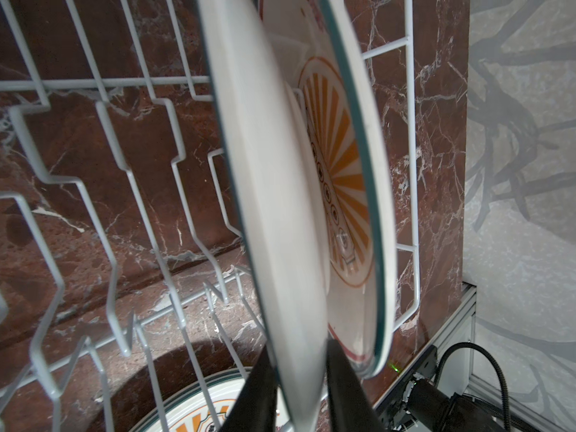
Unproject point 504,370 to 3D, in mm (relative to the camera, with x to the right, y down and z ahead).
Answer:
(580, 386, 611)

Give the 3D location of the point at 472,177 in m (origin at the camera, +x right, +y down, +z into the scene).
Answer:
(0.431, -0.085, 0.538)

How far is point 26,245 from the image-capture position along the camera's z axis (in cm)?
16.2

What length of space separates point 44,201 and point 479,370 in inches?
38.03

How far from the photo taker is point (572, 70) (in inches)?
14.60

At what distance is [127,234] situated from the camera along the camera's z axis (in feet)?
0.618

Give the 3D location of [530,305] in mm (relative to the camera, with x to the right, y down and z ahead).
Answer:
(554, 191, 517)

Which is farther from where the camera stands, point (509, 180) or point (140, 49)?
point (509, 180)

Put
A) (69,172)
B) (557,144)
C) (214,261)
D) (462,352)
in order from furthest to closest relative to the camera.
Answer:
(462,352) → (557,144) → (214,261) → (69,172)

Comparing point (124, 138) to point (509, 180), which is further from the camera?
point (509, 180)

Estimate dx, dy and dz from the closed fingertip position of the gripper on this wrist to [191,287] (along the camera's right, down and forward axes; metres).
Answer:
(-0.089, 0.008, 0.125)

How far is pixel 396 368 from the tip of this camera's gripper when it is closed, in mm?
457

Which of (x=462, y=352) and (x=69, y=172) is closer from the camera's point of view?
(x=69, y=172)

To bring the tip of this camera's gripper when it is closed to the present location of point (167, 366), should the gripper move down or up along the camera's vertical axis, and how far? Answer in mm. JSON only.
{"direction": "down", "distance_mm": 72}

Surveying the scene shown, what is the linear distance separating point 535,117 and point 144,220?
0.641 m

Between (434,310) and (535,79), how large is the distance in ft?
1.467

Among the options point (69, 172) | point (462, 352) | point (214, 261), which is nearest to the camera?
point (69, 172)

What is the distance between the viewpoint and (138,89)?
178mm

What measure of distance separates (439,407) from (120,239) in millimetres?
534

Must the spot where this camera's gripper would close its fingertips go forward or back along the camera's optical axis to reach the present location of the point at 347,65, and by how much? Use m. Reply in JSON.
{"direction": "back", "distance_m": 0.041}

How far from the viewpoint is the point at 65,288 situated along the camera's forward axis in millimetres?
174

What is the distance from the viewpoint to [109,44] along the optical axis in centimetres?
16.6

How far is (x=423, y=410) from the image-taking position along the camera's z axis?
16.55 inches

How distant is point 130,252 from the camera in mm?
191

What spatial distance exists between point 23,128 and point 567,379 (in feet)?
3.072

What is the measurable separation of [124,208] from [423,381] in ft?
1.811

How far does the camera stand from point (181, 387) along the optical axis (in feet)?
0.750
